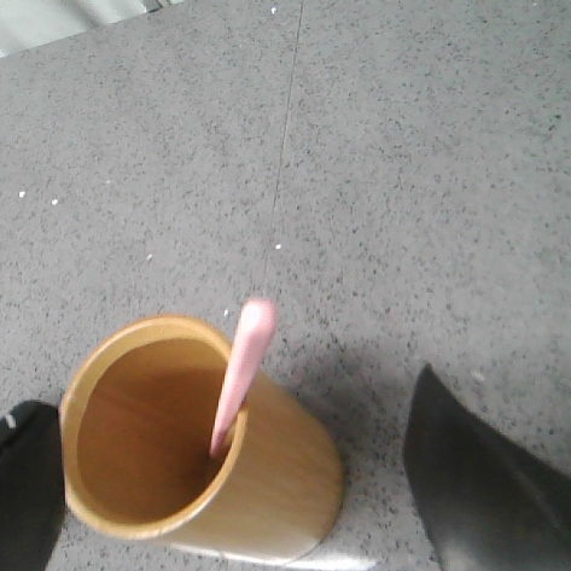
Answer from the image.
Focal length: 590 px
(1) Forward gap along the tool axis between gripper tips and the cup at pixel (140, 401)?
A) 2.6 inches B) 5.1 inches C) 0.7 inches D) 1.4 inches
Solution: B
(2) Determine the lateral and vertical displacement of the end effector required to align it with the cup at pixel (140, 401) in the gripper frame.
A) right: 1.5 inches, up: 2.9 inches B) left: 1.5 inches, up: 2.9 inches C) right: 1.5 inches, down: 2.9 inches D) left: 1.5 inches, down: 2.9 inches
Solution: D
